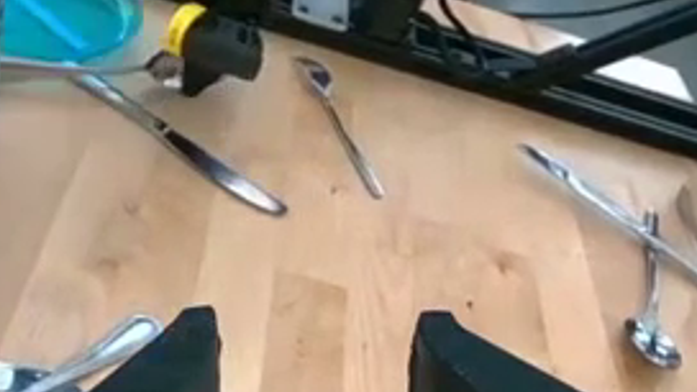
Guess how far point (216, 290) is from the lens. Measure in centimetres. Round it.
50
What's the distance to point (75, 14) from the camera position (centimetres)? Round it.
64
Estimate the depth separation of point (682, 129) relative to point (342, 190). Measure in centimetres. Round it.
22
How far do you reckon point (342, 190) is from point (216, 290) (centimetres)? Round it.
15
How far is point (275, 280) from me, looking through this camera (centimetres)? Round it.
52
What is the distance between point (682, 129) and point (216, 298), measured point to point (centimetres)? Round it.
53
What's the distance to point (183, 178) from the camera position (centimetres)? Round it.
56
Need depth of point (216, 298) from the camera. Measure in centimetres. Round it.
49
